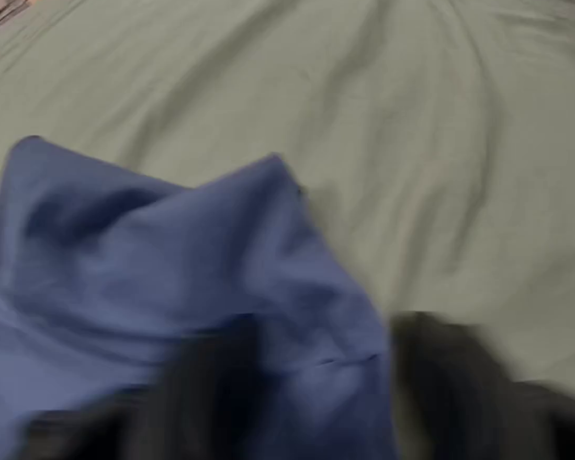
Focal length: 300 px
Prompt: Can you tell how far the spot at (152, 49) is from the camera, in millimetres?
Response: 199

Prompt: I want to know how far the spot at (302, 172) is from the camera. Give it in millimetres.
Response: 135

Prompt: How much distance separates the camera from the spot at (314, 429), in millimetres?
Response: 74

